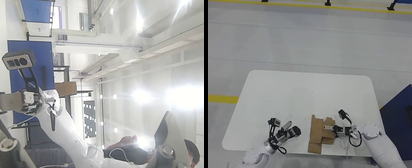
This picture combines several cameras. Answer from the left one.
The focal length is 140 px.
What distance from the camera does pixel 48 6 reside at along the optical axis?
459.9cm

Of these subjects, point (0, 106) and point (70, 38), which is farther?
point (70, 38)

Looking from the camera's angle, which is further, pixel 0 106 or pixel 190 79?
pixel 190 79

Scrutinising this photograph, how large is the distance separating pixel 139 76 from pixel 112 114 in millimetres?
2383

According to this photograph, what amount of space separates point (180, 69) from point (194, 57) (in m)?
0.59

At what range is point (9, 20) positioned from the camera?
3.49 m

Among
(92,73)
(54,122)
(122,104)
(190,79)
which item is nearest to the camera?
(54,122)

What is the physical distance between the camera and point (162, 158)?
7.8cm

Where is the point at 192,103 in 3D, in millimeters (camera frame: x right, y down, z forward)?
(3105, 677, 5059)

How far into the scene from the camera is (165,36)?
5526 mm

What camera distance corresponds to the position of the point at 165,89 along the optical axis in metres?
5.77

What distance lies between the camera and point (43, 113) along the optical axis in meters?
0.40

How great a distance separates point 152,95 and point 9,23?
543.6 centimetres

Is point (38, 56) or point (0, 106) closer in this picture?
point (0, 106)

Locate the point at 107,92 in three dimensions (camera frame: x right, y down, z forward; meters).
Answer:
(0.318, 0.466, 8.122)

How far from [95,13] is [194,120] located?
575.5 centimetres

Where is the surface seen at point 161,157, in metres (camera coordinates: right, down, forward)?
(0.034, 0.041, 0.078)

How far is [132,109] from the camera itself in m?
6.65

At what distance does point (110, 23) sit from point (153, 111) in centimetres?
428.3

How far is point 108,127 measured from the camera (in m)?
7.47

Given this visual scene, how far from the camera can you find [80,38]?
6424 millimetres

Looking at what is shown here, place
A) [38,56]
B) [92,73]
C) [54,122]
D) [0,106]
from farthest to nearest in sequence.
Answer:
[92,73], [38,56], [54,122], [0,106]

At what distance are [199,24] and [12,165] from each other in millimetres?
5598
